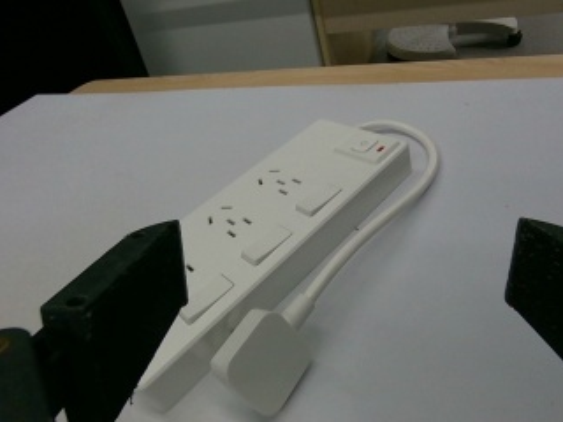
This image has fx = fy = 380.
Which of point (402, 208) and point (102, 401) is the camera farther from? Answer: Point (402, 208).
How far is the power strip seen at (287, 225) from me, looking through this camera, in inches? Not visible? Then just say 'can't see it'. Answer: About 8.9 in.
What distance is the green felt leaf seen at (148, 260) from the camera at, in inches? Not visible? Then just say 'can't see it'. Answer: can't see it
